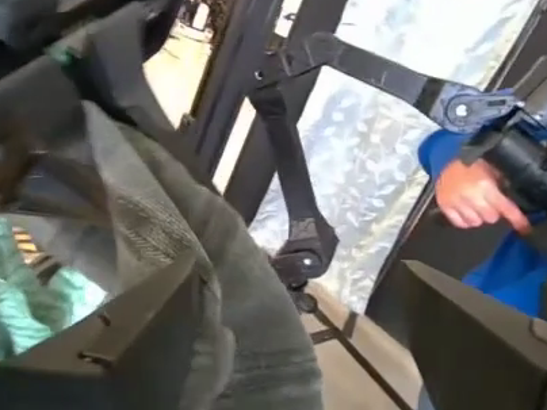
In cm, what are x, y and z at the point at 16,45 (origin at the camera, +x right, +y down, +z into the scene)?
(-7.8, -4.9, 13.2)

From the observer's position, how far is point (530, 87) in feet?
1.631

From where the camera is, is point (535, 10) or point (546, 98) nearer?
point (546, 98)

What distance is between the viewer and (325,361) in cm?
200.8

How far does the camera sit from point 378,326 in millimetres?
2303

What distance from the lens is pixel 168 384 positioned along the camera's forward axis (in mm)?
79

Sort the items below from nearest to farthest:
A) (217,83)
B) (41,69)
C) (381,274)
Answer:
(41,69) → (217,83) → (381,274)

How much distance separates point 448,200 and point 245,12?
374mm

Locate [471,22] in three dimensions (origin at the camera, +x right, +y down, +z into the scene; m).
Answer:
(0.815, -0.752, 1.799)

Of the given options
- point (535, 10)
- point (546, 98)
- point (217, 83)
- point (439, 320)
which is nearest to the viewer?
point (439, 320)

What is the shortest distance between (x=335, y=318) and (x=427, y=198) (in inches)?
32.20

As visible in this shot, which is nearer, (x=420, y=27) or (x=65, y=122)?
(x=65, y=122)

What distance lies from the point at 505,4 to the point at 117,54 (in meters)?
1.988

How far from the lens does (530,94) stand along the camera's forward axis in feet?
1.623

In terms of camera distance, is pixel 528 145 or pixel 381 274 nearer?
pixel 528 145

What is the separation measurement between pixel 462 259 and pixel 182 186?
6.524 ft

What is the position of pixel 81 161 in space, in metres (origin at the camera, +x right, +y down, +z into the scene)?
(-0.062, -0.014, 0.141)

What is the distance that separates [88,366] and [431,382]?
68mm

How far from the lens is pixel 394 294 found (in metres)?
2.213

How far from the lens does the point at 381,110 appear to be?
211.7 cm

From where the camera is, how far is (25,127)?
127mm

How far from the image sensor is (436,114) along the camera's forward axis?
50.0 cm

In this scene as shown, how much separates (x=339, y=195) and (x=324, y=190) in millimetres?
93
